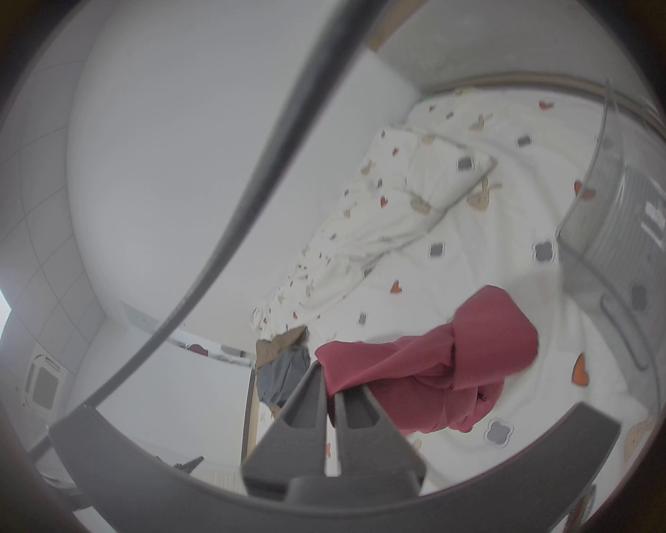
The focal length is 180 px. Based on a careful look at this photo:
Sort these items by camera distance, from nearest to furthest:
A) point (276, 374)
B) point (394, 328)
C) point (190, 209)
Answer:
point (394, 328) → point (276, 374) → point (190, 209)

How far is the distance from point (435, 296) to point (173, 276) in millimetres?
1865

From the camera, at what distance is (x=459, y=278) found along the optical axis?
30.7 centimetres

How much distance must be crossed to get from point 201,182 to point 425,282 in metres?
1.228

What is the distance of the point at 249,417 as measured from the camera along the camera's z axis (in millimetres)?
2228

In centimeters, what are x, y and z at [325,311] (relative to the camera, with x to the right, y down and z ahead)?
(-2.8, 18.6, 74.4)

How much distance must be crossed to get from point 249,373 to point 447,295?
3.650 m

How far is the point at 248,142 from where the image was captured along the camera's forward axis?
0.779 meters

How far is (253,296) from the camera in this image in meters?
1.463

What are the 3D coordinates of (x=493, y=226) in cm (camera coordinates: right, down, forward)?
(30.9, -7.8, 26.7)

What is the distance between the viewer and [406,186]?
488 mm

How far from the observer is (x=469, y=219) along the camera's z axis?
1.051 ft

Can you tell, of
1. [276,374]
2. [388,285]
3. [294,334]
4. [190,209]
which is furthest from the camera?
[190,209]

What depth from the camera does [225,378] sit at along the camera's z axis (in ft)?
8.422

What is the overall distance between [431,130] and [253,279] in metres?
1.431

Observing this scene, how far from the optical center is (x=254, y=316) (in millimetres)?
1401

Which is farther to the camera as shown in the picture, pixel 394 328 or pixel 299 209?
pixel 299 209

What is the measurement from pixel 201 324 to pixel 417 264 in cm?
225.9

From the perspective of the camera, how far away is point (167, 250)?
43.37 inches

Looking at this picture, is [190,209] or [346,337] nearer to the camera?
[346,337]

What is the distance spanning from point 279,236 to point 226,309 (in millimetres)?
1016

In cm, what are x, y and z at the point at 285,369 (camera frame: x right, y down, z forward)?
(-18.5, 40.1, 64.1)

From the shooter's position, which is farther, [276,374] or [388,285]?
[276,374]
